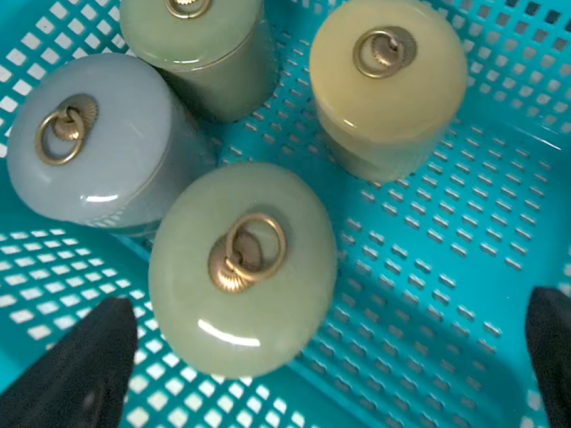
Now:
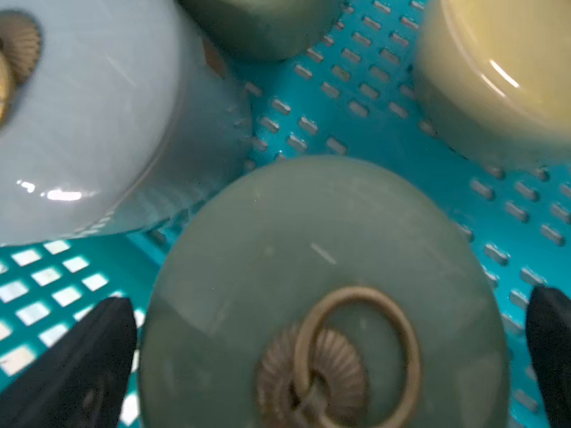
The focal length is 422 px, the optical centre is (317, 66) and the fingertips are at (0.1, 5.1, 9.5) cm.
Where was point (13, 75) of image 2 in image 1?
[85, 127]
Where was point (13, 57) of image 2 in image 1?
[85, 118]
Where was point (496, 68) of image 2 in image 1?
[339, 116]
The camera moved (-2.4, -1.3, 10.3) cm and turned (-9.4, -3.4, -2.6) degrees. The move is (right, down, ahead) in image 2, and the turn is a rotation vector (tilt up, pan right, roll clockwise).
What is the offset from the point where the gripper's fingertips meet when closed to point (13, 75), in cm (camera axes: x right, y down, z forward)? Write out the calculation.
In image 1: (85, 127)
Lens distortion: small
Without the rotation = (85, 127) rotated by (9.4, 3.4, 2.6) degrees = (117, 47)
Shift in x = 117 - 13 = 104 px
Pixels from centre = 117 - 317 = -200 px
Depth = (focal length * move right - pixels from centre * move ahead) / shift = (422 * (-2.4) - (-200) * 10.3) / 104 = (-1012.8 - (-2060)) / 104 = 1047.2 / 104 = 10.1 cm
Right of the camera = (x - centre x) * depth / focal length = (13 - 317) * 10.1 / 422 = -7.3 cm
Down from the camera = (y - centre y) * depth / focal length = (75 - 66) * 10.1 / 422 = 0.2 cm
Offset = (right, down, depth) - fingertips = (-7.3, 0.2, 10.1) - (0.1, 5.1, 9.5) = (-7.4, -4.9, 0.6) cm
Between the fingers? no
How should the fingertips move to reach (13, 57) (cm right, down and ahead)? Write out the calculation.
In image 1: (85, 118)
Lens distortion: small
Without the rotation = (85, 118) rotated by (9.4, 3.4, 2.6) degrees = (117, 38)
Shift in x = 117 - 13 = 104 px
Pixels from centre = 117 - 317 = -200 px
Depth = (focal length * move right - pixels from centre * move ahead) / shift = (422 * (-2.4) - (-200) * 10.3) / 104 = (-1012.8 - (-2060)) / 104 = 1047.2 / 104 = 10.1 cm
Right of the camera = (x - centre x) * depth / focal length = (13 - 317) * 10.1 / 422 = -7.3 cm
Down from the camera = (y - centre y) * depth / focal length = (57 - 66) * 10.1 / 422 = -0.2 cm
Offset = (right, down, depth) - fingertips = (-7.3, -0.2, 10.1) - (0.1, 5.1, 9.5) = (-7.4, -5.3, 0.6) cm
Between the fingers? no
